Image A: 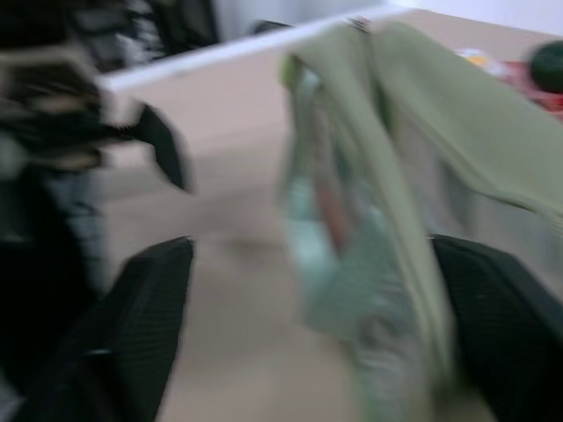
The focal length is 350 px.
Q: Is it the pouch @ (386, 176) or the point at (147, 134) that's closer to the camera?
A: The pouch @ (386, 176).
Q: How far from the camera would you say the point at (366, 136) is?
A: ~10.2 centimetres.
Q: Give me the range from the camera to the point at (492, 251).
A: ~7.5 centimetres.
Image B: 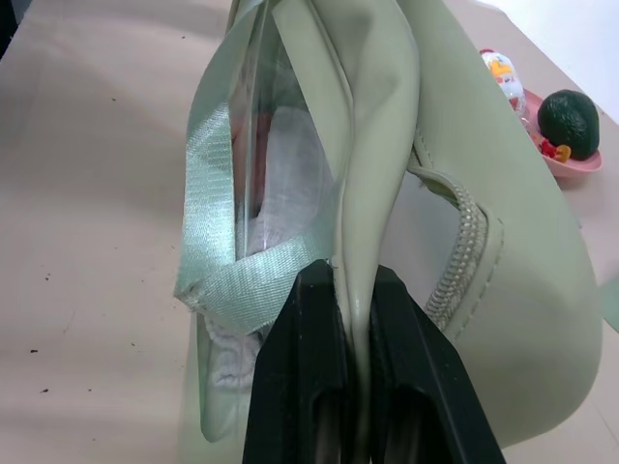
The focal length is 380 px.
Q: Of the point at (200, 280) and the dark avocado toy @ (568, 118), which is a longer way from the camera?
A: The dark avocado toy @ (568, 118).
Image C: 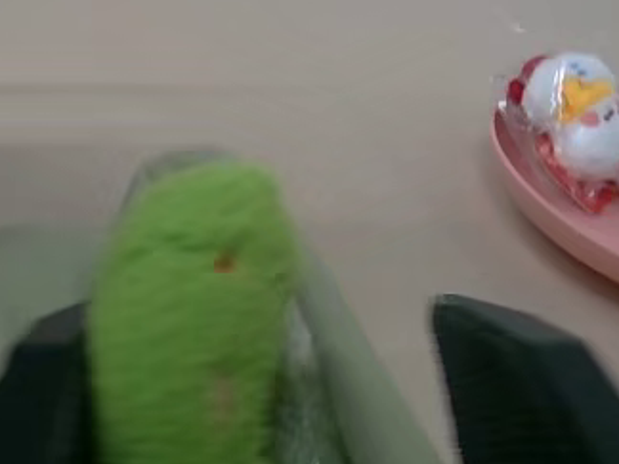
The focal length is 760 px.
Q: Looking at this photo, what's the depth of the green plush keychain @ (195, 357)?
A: ~8.0 centimetres.
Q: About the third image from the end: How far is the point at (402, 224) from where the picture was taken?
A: ~8.3 centimetres.
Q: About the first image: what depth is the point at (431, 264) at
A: ~8.0 centimetres.
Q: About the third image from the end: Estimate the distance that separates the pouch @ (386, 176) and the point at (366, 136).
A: ~1.5 centimetres.
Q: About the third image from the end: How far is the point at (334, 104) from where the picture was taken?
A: ~11.3 centimetres.
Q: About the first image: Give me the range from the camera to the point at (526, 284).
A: ~6.5 centimetres.
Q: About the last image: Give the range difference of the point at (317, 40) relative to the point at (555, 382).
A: ~42.5 centimetres.
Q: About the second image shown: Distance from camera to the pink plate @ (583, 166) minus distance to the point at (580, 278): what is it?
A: ~32.9 centimetres.
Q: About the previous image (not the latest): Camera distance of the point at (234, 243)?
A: ~15.3 centimetres.
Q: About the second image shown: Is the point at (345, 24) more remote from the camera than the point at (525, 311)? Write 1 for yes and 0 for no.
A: 1
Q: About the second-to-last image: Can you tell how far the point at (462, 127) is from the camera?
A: ~10.5 centimetres.
